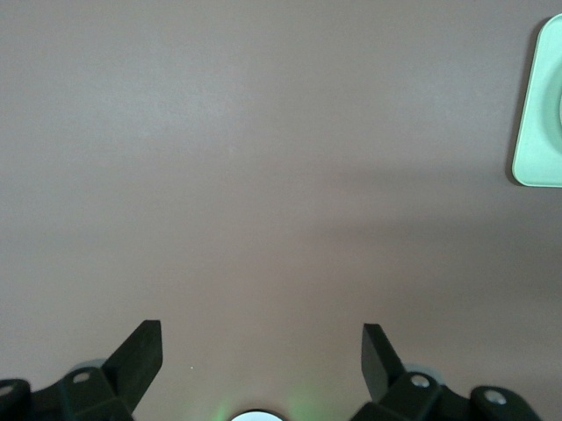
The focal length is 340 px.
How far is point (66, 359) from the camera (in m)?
0.658
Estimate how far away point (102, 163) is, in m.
0.579
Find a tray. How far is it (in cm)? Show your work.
Position in the image: (537, 148)
Opposite edges: (536, 41), (536, 187)
Size in the image = 187 - 41 = 146 px
True size: about 23.3 cm
Depth = focal length * true size / size in the image = 340 * 23.3 / 146 = 54.3 cm
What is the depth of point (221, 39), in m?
0.537
